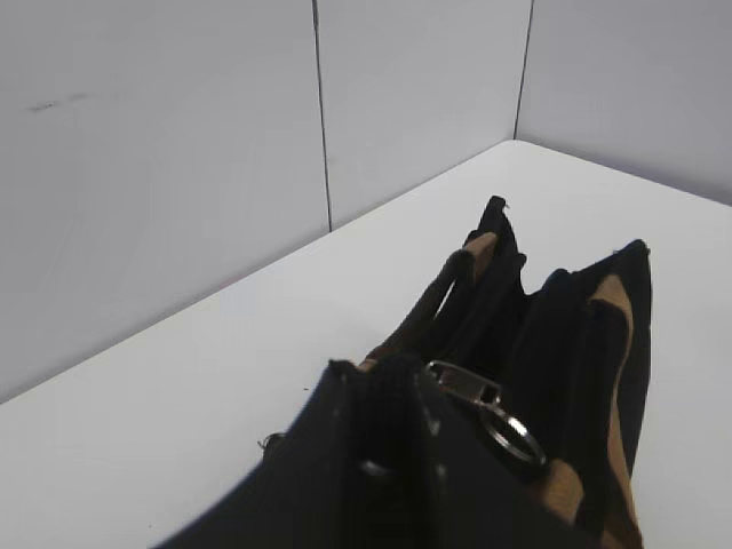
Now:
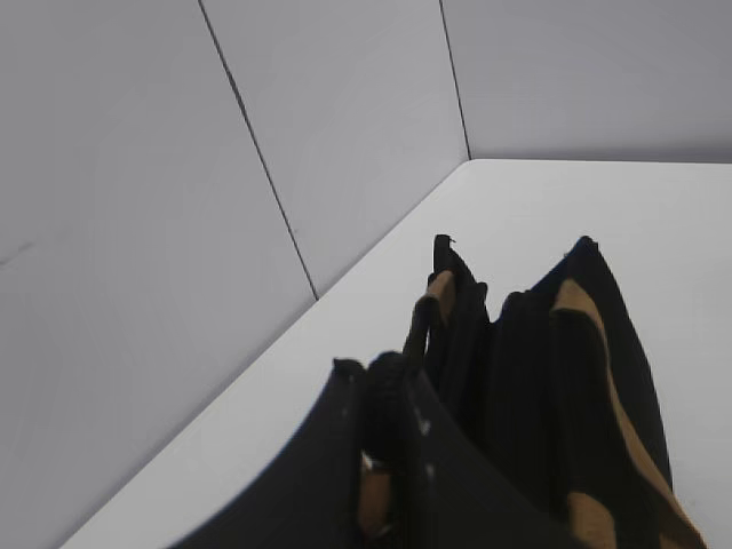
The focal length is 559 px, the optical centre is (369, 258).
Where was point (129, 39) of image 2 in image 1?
out of view
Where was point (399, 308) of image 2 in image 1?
[411, 264]
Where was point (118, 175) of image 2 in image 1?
out of view
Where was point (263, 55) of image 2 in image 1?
out of view
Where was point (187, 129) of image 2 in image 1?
out of view
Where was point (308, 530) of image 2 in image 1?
on the gripper
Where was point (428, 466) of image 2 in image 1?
on the gripper
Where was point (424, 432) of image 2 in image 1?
on the gripper
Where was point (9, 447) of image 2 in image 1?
out of view
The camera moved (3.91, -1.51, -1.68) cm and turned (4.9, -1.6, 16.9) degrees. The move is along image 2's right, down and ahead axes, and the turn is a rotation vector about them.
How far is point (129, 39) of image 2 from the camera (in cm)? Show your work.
Match in image 1: out of view, so can't triangulate
Depth by eye ≈ 52.1 cm
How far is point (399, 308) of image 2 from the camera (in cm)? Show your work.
Match in image 1: (411, 264)
Lens distortion: small
Corrected for the turn = (411, 264) rotated by (-4.9, 1.6, -16.9) degrees = (434, 296)
Disparity in x = 434 - 399 = 35 px
Pixels from centre = 434 - 369 = 65 px
Depth = (focal length × move right - pixels from centre × move ahead) / disparity = (559 × 3.91 - 65 × (-1.68)) / 35 = (2185.69 - (-109.2)) / 35 = 2294.89 / 35 = 65.6 cm
